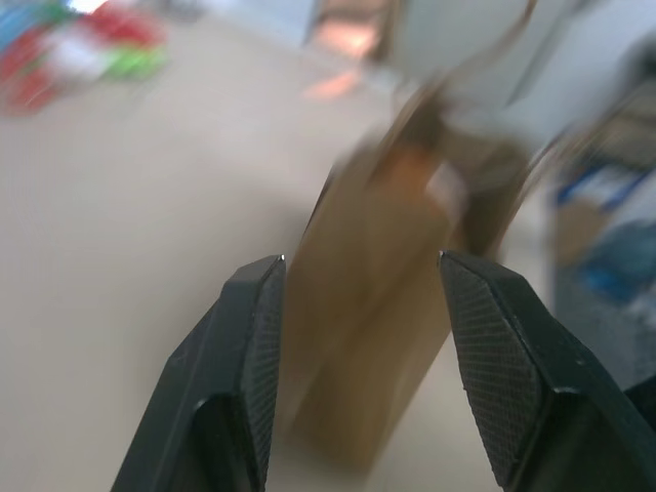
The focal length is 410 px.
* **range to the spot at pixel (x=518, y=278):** 78 millimetres
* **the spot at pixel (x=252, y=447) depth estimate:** 63 millimetres
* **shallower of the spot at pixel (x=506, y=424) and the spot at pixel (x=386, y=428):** the spot at pixel (x=506, y=424)
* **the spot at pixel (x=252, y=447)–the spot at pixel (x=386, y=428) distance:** 97 millimetres
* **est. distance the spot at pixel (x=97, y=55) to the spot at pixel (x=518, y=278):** 419 millimetres
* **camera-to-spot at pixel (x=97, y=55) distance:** 363 millimetres
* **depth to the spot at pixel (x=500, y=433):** 69 millimetres
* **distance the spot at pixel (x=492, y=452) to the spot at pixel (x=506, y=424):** 10 millimetres
